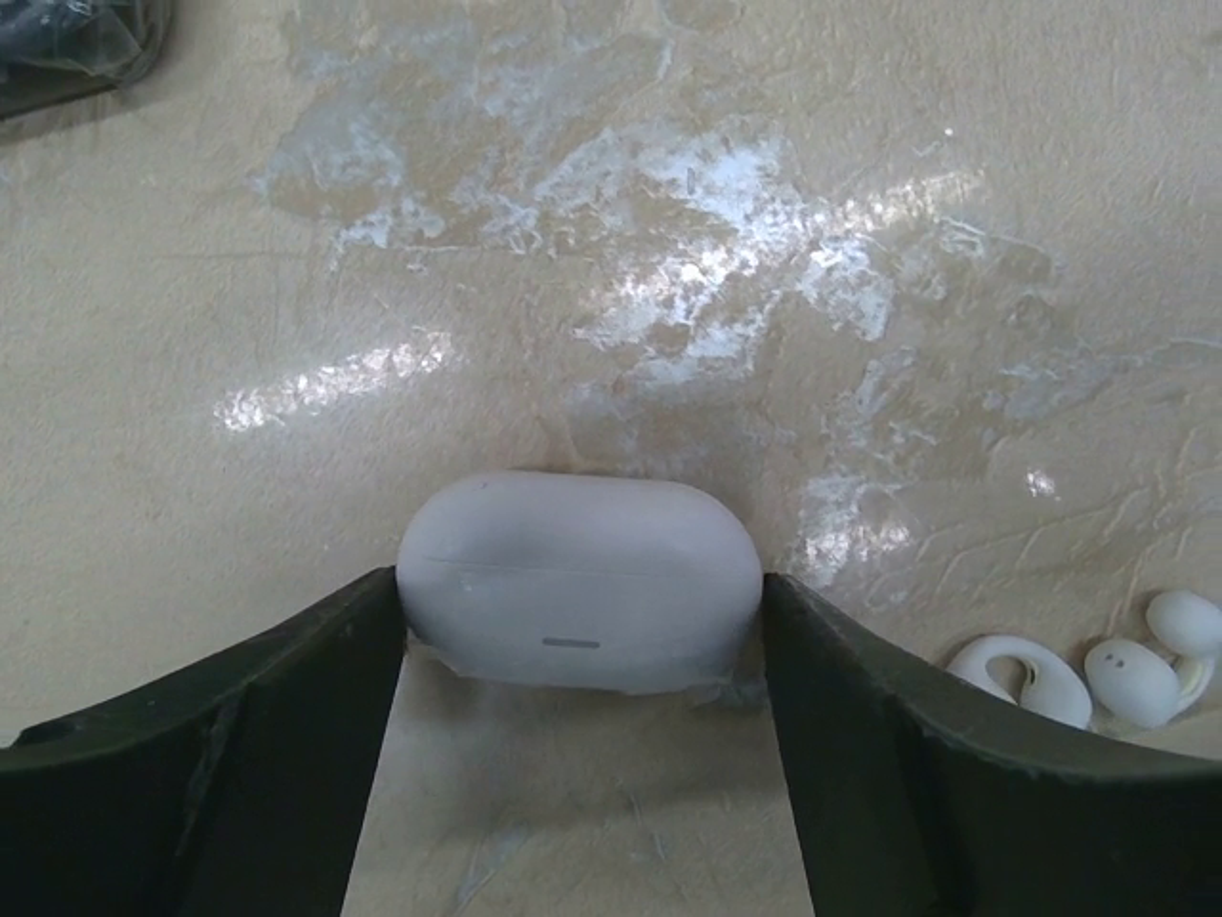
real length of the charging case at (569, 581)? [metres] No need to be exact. It's about 0.06 m long.
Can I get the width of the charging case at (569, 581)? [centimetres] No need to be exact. About 4 cm, judging by the image.
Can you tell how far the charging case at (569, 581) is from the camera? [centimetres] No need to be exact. About 13 cm.
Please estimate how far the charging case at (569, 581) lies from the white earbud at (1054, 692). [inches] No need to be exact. Approximately 4 in.
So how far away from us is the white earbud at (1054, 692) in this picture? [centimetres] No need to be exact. Somewhere near 14 cm.
